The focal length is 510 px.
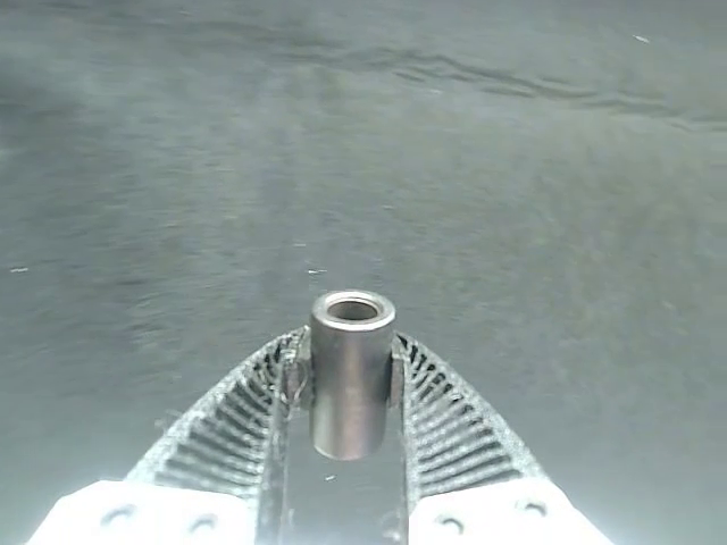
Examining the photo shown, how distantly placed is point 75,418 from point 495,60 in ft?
0.949

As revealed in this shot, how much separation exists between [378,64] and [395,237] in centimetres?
9.6

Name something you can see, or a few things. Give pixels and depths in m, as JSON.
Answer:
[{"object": "sleeve", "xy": [353, 387], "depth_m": 0.119}]

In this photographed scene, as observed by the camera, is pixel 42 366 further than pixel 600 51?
No

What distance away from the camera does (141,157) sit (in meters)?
0.216

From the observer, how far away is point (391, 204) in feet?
0.864

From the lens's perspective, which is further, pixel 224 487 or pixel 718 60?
pixel 718 60

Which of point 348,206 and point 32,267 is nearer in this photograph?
point 32,267

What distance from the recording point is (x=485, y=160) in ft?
0.973

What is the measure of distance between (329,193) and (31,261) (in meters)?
0.126

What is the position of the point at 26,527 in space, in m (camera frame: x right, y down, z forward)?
(-0.113, 0.089, 0.174)

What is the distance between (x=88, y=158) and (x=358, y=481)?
0.176 meters

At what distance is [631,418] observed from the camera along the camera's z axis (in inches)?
12.11

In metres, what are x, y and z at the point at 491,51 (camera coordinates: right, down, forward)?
(0.081, -0.131, 0.316)

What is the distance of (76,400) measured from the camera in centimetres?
18.8

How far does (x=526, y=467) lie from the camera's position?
0.283 ft

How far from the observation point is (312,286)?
0.236 meters

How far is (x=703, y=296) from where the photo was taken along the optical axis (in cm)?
35.8
